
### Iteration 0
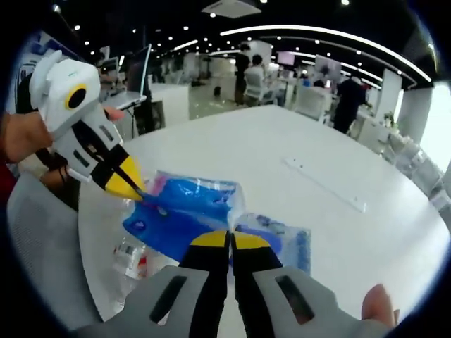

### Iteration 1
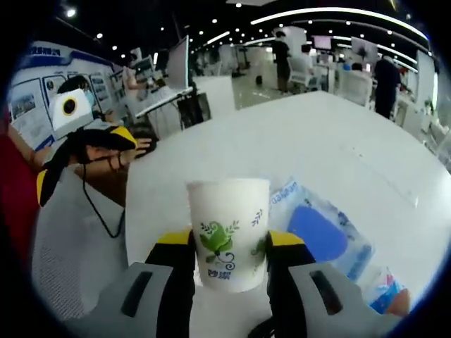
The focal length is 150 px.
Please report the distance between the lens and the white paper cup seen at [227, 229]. The white paper cup seen at [227, 229] sits about 84 mm away.
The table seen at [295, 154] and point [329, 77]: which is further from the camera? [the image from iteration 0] Point [329, 77].
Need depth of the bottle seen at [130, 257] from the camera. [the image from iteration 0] 141 mm from the camera.
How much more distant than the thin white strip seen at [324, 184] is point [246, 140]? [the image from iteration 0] My estimate is 176 mm.
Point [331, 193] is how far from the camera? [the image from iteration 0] Estimated at 321 mm.
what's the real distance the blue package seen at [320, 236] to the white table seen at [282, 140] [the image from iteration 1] They're about 286 mm apart.
